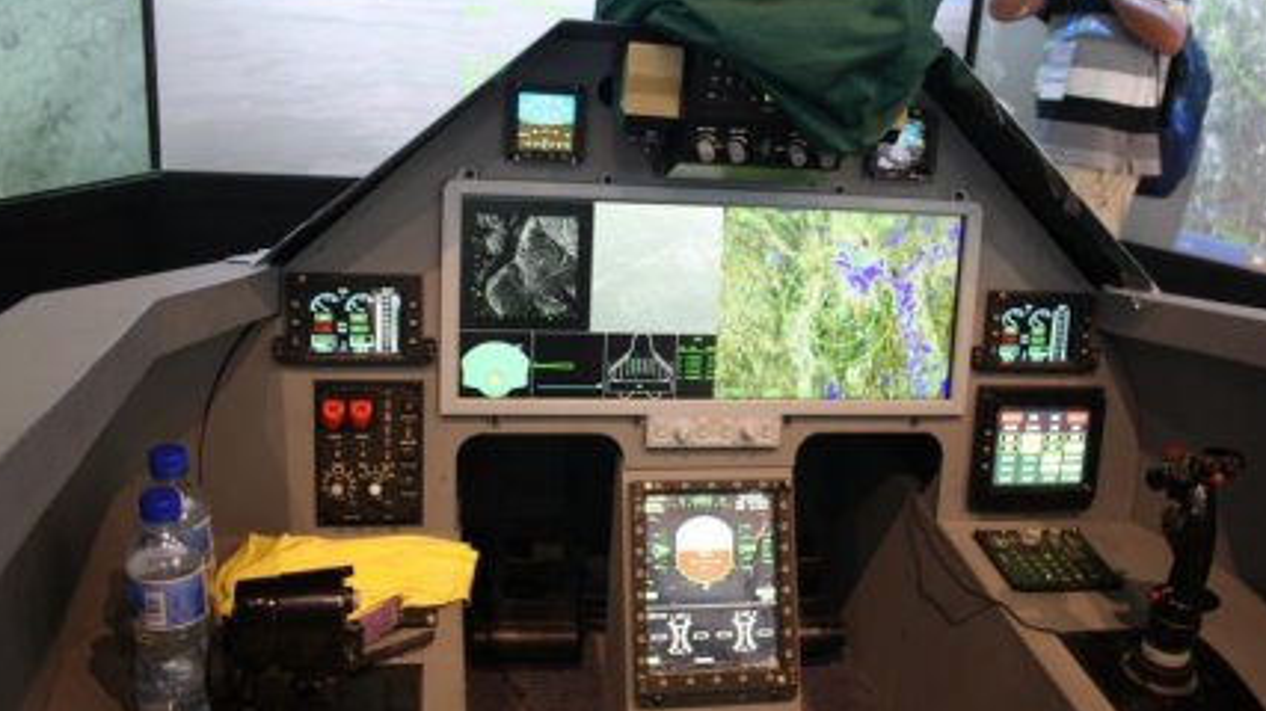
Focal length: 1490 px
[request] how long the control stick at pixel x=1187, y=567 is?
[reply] 0.8 ft
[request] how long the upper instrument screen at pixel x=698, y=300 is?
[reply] 1.9 ft
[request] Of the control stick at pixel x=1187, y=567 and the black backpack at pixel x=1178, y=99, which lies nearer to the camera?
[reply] the control stick
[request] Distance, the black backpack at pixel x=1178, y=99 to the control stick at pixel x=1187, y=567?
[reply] 3.0 ft
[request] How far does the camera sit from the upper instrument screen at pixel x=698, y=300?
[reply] 5.6 ft
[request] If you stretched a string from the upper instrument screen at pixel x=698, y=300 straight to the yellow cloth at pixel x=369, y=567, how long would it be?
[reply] 1.5 ft
